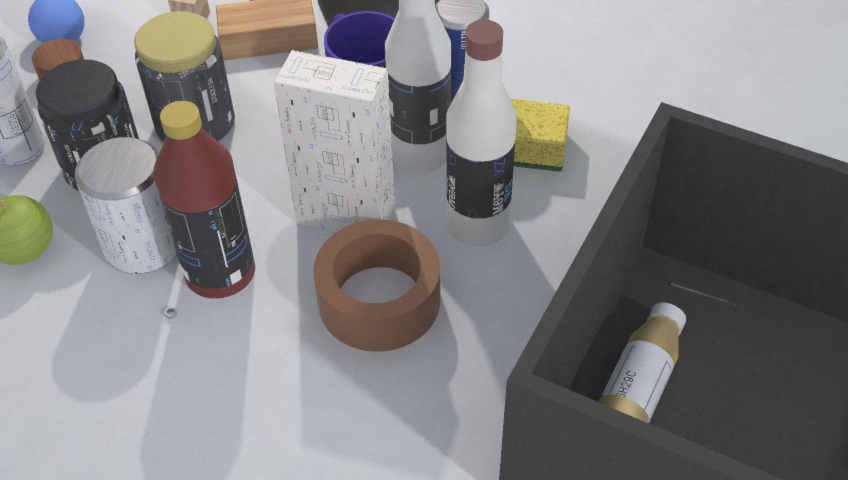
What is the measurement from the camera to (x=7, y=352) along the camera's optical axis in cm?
96.1

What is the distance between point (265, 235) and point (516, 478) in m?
0.35

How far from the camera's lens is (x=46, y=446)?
0.90 metres

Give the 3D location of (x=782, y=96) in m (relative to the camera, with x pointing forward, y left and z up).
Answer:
(1.149, -0.373, 0.149)

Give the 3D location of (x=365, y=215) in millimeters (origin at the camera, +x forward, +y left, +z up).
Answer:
(1008, 53, 22)

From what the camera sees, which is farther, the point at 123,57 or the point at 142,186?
the point at 123,57

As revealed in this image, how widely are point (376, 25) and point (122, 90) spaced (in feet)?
0.84

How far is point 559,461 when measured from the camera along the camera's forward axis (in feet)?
2.56

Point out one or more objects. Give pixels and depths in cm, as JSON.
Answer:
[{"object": "block", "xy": [265, 27], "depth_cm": 117.7}]

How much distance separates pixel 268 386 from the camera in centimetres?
93.4

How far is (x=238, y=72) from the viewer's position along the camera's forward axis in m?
1.19

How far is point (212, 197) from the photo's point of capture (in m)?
0.90

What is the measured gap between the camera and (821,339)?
952mm

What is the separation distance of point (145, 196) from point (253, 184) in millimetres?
157

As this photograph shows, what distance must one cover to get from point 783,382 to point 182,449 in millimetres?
501

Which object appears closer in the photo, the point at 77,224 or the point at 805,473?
the point at 805,473

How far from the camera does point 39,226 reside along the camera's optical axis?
3.261ft

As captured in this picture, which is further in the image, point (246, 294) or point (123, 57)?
point (123, 57)
